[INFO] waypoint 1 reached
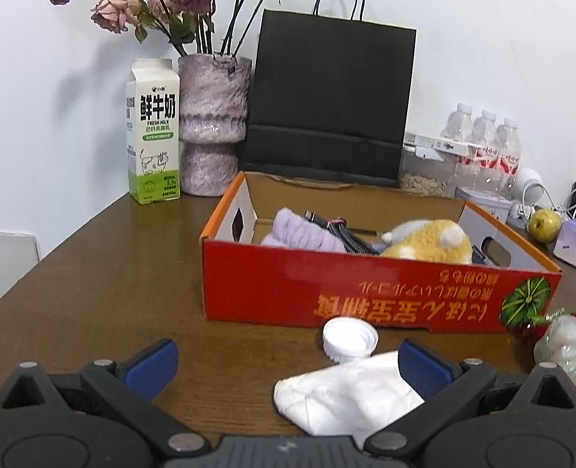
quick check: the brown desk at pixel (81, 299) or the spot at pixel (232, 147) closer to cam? The brown desk at pixel (81, 299)
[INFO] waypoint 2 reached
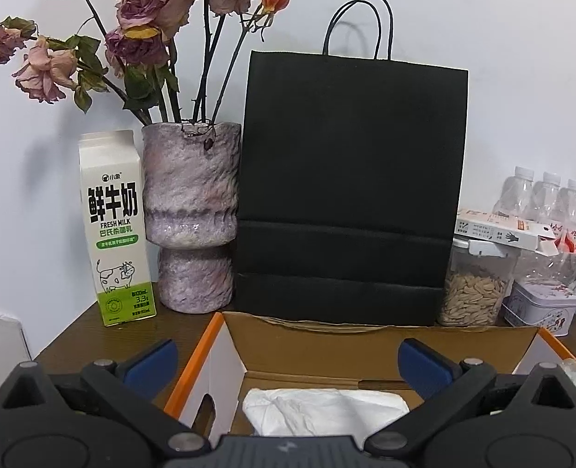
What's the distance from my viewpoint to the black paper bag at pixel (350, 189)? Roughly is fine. 376 mm
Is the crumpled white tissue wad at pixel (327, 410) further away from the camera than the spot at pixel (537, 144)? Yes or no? No
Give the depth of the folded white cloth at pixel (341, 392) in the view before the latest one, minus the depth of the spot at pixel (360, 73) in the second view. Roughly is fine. -162 mm
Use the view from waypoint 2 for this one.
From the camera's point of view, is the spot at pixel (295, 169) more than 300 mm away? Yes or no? Yes
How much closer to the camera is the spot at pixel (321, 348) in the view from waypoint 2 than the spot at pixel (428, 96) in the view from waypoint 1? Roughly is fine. 312 mm
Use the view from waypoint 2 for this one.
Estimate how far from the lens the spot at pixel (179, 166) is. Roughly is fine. 363 mm
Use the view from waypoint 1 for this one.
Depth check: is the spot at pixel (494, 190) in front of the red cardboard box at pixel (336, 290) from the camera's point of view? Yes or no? No
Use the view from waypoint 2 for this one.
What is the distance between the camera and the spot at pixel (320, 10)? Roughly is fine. 416 mm
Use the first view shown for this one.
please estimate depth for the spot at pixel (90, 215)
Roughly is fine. 696 mm
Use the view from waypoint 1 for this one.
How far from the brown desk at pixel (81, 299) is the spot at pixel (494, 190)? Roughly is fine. 725 mm
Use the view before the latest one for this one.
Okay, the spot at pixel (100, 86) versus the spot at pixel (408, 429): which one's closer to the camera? The spot at pixel (408, 429)
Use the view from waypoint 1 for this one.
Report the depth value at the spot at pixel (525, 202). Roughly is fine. 627 mm
